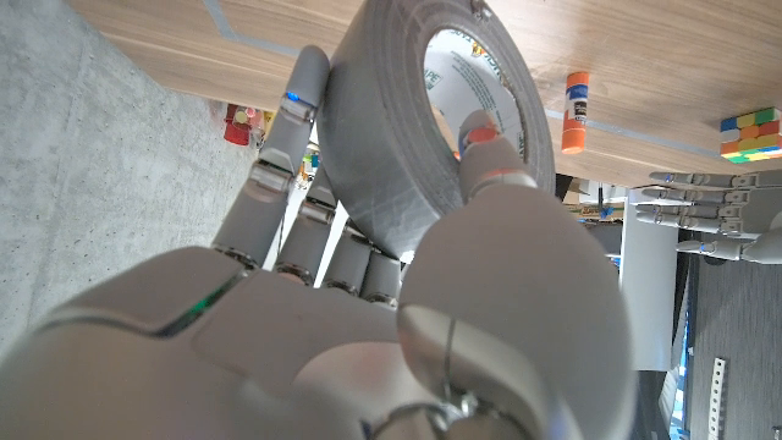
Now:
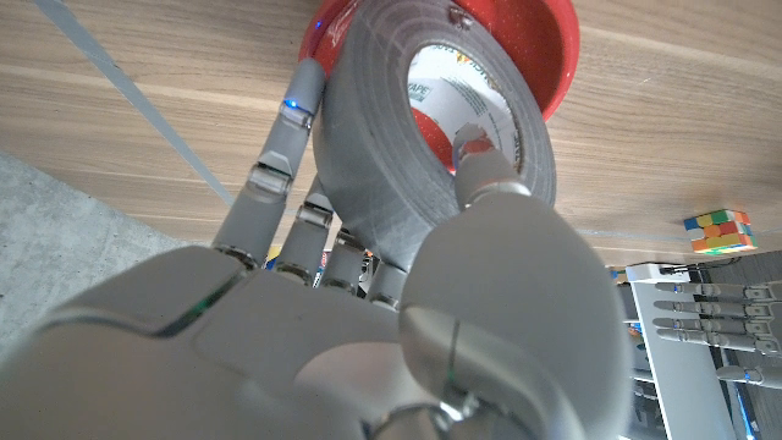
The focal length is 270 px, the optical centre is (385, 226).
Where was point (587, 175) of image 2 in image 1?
[646, 22]
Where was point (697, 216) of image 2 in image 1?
[738, 116]
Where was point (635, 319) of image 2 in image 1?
[617, 254]
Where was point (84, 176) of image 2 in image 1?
out of view
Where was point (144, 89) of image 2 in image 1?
out of view
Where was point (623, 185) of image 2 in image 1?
[682, 48]
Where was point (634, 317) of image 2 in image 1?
[616, 252]
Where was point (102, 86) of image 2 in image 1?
out of view
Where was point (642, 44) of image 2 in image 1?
out of view
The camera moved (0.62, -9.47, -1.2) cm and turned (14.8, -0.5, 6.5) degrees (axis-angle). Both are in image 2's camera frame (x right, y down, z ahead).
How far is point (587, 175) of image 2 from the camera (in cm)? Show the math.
In image 1: (646, 22)
Lens distortion: small, but non-square pixels can throw off triangulation
Estimated depth ≈ 35.9 cm
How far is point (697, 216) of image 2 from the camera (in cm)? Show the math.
In image 1: (738, 116)
Lens distortion: small, but non-square pixels can throw off triangulation
Estimated depth ≈ 48.0 cm
